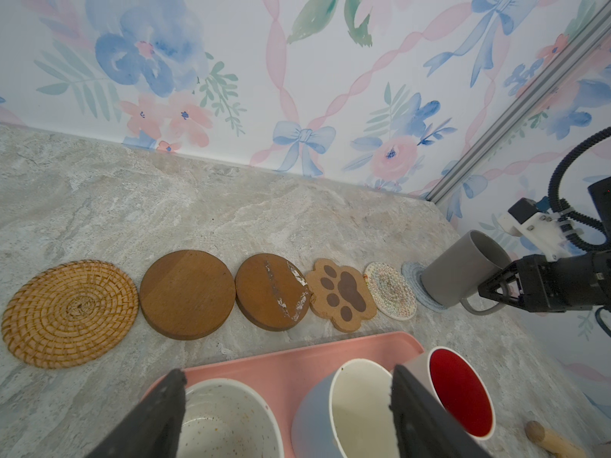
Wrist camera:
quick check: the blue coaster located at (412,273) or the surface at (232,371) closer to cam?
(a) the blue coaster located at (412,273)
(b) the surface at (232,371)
b
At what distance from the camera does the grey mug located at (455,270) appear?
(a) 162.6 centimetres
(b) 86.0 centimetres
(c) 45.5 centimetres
c
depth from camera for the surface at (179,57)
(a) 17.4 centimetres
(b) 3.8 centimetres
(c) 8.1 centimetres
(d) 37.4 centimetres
d
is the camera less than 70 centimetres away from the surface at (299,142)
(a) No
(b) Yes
b
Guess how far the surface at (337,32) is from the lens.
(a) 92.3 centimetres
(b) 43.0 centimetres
b
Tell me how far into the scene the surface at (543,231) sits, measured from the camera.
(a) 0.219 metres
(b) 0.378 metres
b
